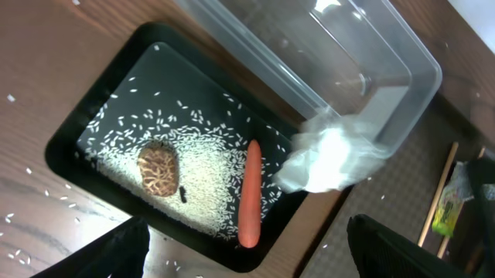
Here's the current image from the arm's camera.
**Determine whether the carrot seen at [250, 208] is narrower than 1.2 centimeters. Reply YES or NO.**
NO

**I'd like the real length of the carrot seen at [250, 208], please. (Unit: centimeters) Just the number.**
13.6

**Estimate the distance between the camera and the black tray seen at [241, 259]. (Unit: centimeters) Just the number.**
33.3

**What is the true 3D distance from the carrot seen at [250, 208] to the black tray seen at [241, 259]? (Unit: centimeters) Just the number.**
7.4

